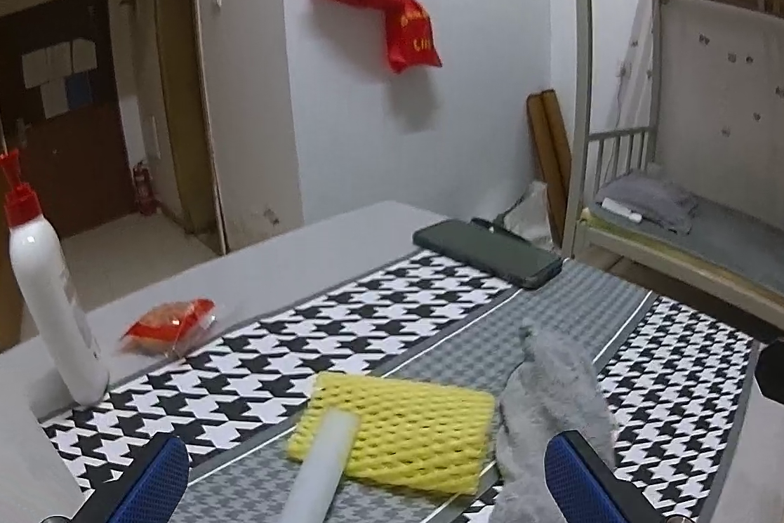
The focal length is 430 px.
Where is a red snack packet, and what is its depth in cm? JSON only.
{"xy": [170, 317], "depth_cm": 34.2}
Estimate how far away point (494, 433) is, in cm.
24.9
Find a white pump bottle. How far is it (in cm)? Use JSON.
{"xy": [50, 291], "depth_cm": 23.8}
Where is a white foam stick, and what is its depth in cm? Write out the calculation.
Location: (308, 500)
Edges: (289, 492), (329, 510)
Span in pixels = sqrt((329 - 289)**2 + (510 - 492)**2) = 44 px
True span ~ 2.2 cm
Depth = focal length * true span / span in pixels = 430 * 2.2 / 44 = 21.5 cm
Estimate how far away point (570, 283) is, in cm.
40.1
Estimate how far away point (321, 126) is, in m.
1.308
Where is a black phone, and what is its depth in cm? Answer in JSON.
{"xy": [489, 253], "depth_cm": 44.0}
